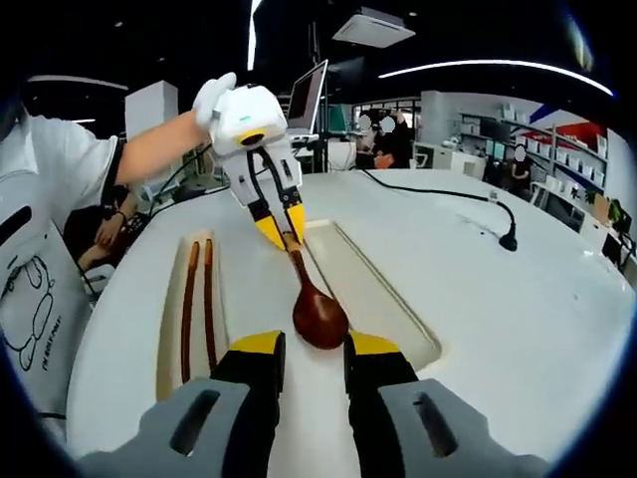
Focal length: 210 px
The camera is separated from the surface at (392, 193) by 451 millimetres.
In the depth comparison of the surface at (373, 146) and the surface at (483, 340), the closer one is the surface at (483, 340).
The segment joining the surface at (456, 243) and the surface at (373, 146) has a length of 2346 millimetres.
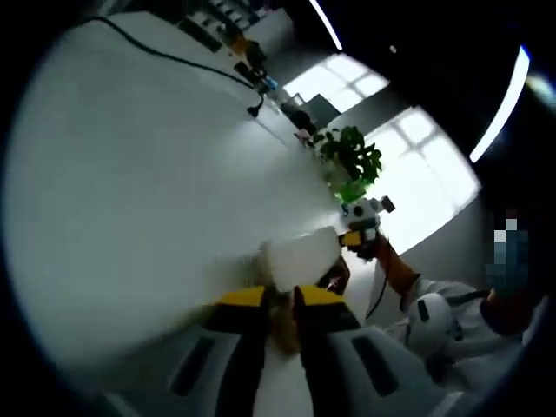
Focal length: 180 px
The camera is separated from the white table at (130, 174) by 95 millimetres.
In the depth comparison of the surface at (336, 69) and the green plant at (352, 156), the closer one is the green plant at (352, 156).
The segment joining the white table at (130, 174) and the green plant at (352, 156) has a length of 1032 millimetres.
